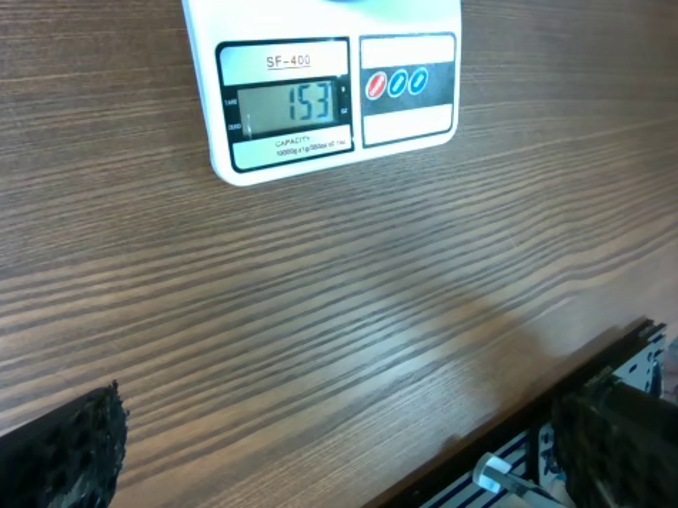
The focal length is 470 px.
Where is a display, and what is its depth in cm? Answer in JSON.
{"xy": [294, 106], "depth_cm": 21.5}
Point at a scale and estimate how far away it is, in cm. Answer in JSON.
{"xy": [329, 70], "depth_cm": 21.9}
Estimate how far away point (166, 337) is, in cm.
22.2
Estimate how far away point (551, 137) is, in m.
0.360
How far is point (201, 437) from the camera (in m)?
0.243
